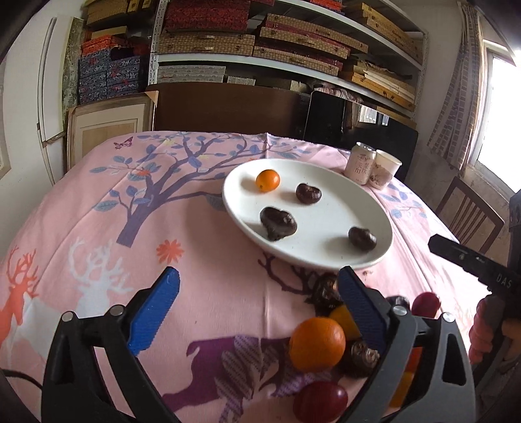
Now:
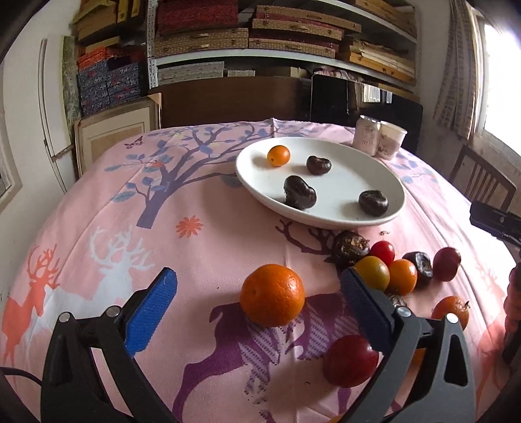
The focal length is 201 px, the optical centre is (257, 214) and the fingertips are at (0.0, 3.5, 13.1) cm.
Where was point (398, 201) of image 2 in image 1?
[385, 240]
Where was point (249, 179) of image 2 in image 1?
[234, 204]
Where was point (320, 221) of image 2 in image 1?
[303, 261]
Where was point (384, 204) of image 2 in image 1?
[372, 243]
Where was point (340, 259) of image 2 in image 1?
[320, 303]
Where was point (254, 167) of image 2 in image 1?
[242, 190]
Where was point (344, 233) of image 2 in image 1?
[327, 275]
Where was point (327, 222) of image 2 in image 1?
[310, 262]
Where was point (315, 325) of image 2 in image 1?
[289, 365]
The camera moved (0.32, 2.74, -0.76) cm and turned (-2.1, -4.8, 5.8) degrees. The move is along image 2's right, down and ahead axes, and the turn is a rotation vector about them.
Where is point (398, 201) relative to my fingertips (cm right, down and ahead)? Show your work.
Same point in image 1: (385, 240)
Lens distortion: too large to triangulate
Depth by eye ≈ 22.3 cm
Right of the camera ≈ 19.1 cm
Down from the camera ≈ -1.7 cm
Offset = (right, down, depth) - fingertips = (19.1, -1.7, 22.3) - (0.0, 3.5, 13.1) = (19.1, -5.2, 9.2) cm
Between the fingers? no
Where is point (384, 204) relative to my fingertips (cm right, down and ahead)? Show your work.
Same point in image 1: (372, 243)
Lens distortion: too large to triangulate
Depth by eye ≈ 21.9 cm
Right of the camera ≈ 16.2 cm
Down from the camera ≈ -1.2 cm
Offset = (right, down, depth) - fingertips = (16.2, -1.2, 21.9) - (0.0, 3.5, 13.1) = (16.2, -4.7, 8.8) cm
Between the fingers? no
